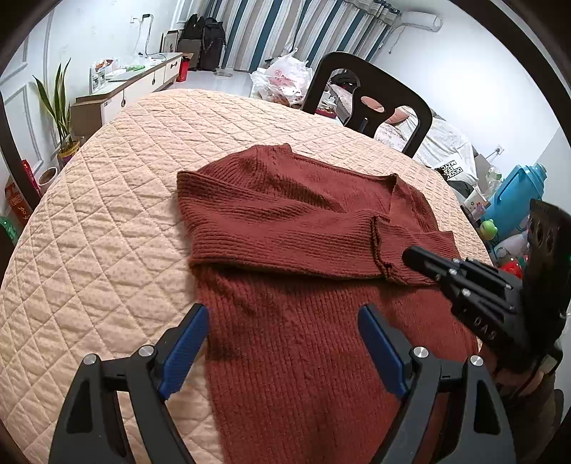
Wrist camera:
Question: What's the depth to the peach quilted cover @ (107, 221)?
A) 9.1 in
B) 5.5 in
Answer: B)

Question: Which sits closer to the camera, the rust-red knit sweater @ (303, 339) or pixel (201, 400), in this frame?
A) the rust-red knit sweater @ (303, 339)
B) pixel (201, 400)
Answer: B)

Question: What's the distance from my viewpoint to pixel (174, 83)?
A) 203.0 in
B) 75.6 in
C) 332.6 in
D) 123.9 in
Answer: B)

